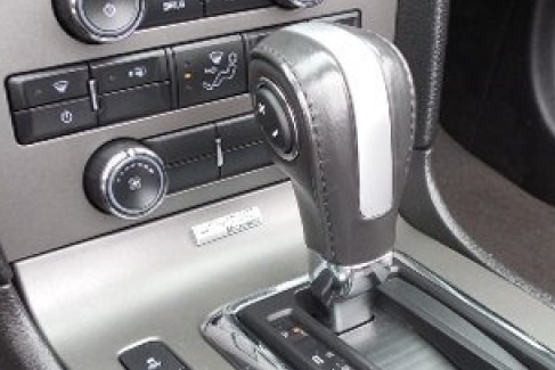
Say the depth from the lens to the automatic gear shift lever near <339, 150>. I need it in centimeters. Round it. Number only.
57
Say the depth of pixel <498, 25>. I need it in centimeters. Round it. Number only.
132
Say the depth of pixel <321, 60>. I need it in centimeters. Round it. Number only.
55
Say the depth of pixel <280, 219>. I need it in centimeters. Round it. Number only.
72
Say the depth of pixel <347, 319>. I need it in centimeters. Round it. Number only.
64
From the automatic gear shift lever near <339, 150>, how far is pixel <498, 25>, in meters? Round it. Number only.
0.79
